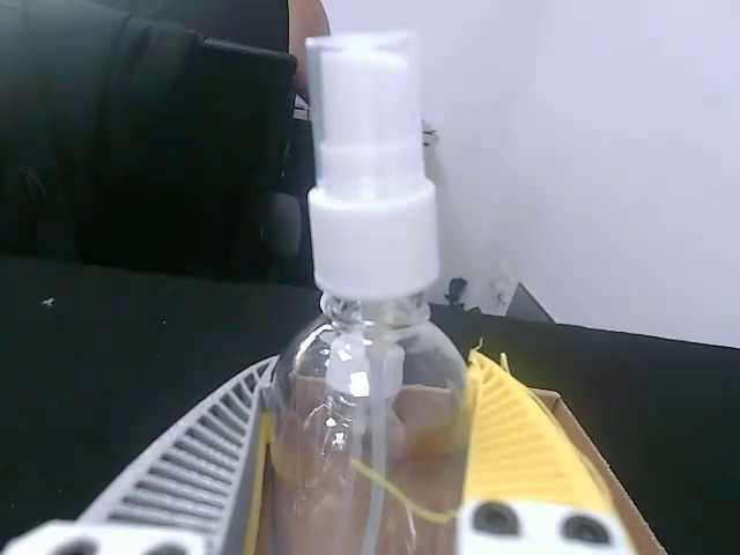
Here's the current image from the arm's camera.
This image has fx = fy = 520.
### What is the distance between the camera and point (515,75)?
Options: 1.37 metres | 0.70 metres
1.37 metres

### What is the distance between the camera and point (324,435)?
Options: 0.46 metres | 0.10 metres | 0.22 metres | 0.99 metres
0.10 metres

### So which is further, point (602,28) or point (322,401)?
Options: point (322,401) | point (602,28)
point (602,28)

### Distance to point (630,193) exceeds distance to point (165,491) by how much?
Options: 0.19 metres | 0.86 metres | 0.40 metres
0.86 metres

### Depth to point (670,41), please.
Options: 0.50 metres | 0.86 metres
0.86 metres

